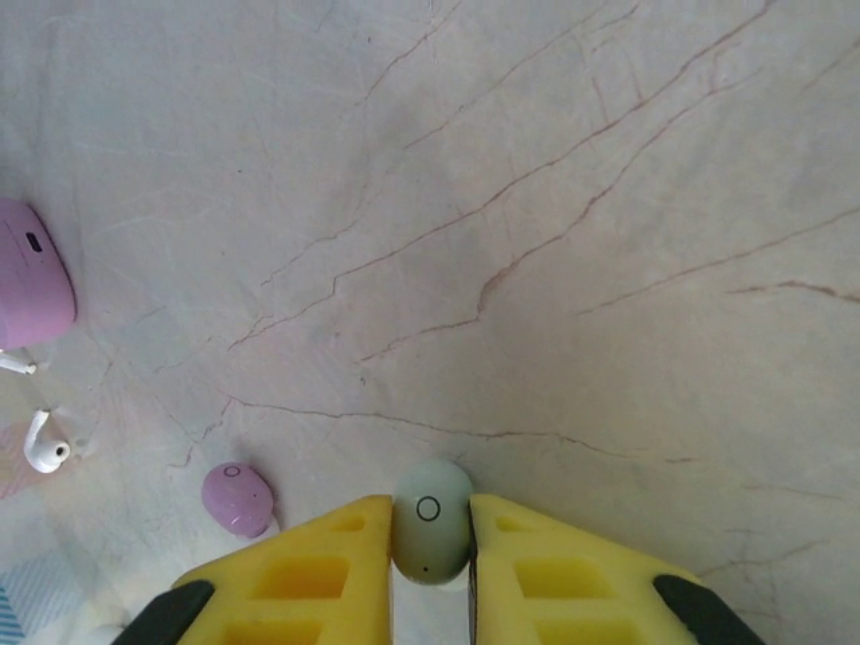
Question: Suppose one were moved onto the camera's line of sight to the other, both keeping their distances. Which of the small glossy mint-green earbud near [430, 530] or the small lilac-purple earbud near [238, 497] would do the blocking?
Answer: the small glossy mint-green earbud

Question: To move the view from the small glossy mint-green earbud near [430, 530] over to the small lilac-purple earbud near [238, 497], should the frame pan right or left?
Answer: left

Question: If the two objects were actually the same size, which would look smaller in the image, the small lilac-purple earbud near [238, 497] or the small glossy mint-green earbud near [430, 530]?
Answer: the small lilac-purple earbud

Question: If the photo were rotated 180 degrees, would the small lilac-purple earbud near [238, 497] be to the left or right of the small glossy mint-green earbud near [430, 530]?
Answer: right

